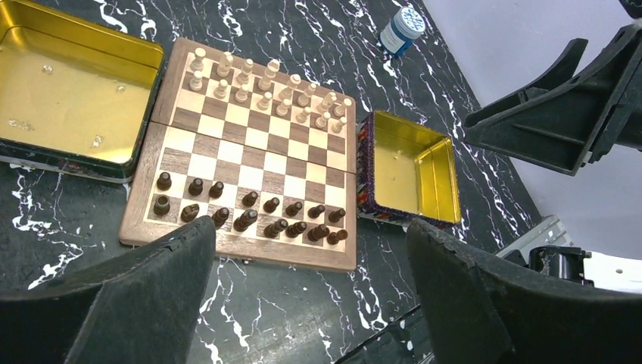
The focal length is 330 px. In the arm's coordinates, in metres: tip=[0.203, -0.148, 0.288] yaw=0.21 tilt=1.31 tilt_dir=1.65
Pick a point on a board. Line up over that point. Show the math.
Board: pixel (217, 139)
Spot straight below the gripper: (205, 284)
Offset right in the image ≈ -0.012 m (measured in the arm's xy plane; from this camera angle, the point appears right of the landing spot)
Offset up in the image ≈ 0.176 m
Image right, in the arm's axes = (cos(yaw), sin(yaw)) = (cos(0.21), sin(0.21)) = (0.978, 0.208)
Image up, in the arm's axes = (-sin(yaw), cos(yaw)) = (-0.208, 0.978)
Move = offset right × image right + offset up × image up = -0.012 × (0.978, 0.208) + 0.176 × (-0.208, 0.978) = (-0.048, 0.170) m
Target = tip + move = (0.203, -0.148) + (-0.048, 0.170) = (0.155, 0.022) m
Distance to move = √((-0.048)² + 0.170²) = 0.177 m
Lined up already (within 0.02 m)? 0.177 ≥ 0.02, so no
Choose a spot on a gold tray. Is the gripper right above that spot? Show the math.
Gold tray: pixel (79, 70)
Spot straight below the gripper: (205, 284)
Offset right in the image ≈ -0.182 m
Offset up in the image ≈ 0.242 m
Image right, in the arm's axes = (cos(yaw), sin(yaw)) = (cos(0.21), sin(0.21)) = (0.978, 0.208)
Image up, in the arm's axes = (-sin(yaw), cos(yaw)) = (-0.208, 0.978)
Move = offset right × image right + offset up × image up = -0.182 × (0.978, 0.208) + 0.242 × (-0.208, 0.978) = (-0.228, 0.199) m
Target = tip + move = (0.203, -0.148) + (-0.228, 0.199) = (-0.025, 0.051) m
Distance to move = √((-0.228)² + 0.199²) = 0.303 m
Lined up (within 0.02 m)? 0.303 ≥ 0.02, so no
